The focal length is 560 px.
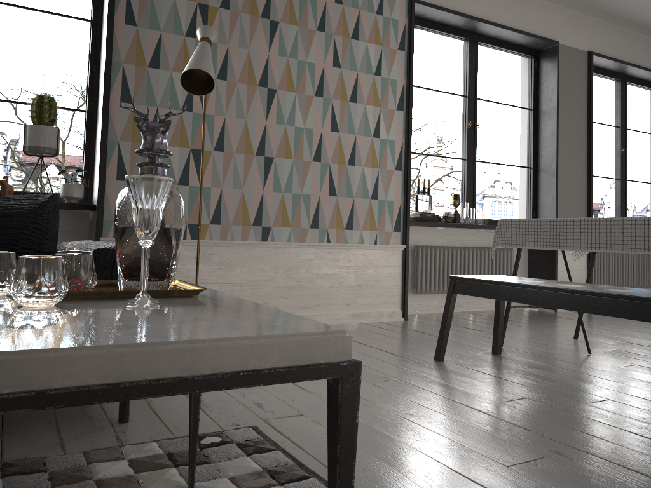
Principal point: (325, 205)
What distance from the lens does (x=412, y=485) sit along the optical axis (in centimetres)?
146

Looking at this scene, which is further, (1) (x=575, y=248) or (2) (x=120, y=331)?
(1) (x=575, y=248)

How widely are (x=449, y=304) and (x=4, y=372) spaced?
2600mm

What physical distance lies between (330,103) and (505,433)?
9.35 feet

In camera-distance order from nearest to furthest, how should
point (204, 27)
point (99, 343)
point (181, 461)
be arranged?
point (99, 343)
point (181, 461)
point (204, 27)

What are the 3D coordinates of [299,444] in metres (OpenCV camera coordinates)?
(-0.08, 0.73, 1.73)

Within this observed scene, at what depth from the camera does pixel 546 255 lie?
5.45 meters

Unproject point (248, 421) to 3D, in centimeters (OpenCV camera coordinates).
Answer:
(-26, 74, 193)

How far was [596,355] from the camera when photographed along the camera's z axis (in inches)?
130

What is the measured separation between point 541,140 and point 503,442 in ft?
14.2

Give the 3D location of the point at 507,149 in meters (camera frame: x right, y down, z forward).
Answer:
(15.77, -4.92, 48.88)

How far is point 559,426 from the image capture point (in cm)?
198

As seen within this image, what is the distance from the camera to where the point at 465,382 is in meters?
2.57

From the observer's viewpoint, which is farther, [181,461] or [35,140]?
[35,140]

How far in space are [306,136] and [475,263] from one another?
6.84 feet

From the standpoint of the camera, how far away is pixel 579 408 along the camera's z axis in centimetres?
221

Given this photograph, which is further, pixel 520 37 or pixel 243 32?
pixel 520 37

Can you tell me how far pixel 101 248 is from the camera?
1875 mm

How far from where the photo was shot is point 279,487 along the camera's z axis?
1391mm

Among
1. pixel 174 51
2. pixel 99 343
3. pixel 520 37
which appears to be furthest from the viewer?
pixel 520 37

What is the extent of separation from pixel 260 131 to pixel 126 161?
0.93 metres

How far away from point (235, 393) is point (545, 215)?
163 inches

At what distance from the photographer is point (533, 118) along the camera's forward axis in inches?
221
